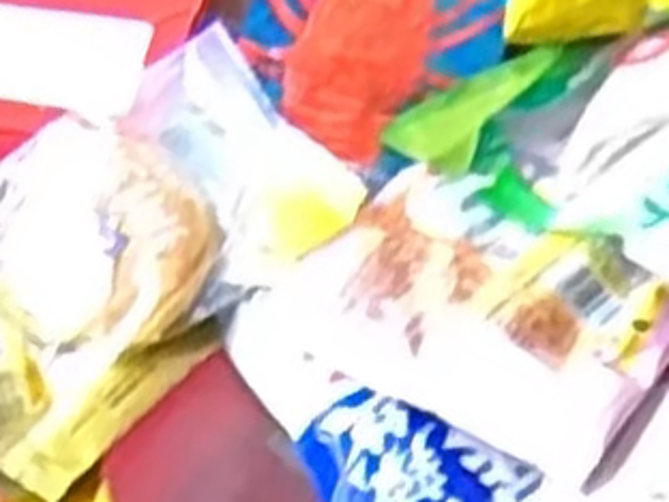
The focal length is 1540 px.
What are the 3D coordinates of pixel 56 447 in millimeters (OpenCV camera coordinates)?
(-87, 62, 478)

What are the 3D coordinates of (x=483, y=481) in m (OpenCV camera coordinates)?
(0.043, 0.068, 0.467)

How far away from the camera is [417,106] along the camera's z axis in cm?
55.4

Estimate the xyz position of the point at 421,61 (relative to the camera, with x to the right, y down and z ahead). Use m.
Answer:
(0.031, -0.069, 0.567)

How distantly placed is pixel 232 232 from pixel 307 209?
2.6 centimetres

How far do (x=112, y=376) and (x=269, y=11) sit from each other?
0.175 m

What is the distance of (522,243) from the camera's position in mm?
500

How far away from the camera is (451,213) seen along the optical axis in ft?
1.682

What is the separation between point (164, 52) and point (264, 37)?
0.043m

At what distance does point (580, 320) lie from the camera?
18.67 inches

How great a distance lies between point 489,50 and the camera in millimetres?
593

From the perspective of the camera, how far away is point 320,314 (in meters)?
0.496

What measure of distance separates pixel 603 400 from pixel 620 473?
0.86 inches

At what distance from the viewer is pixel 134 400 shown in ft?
1.622

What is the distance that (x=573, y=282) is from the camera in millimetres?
482

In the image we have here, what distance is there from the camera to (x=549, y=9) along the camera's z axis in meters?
0.549
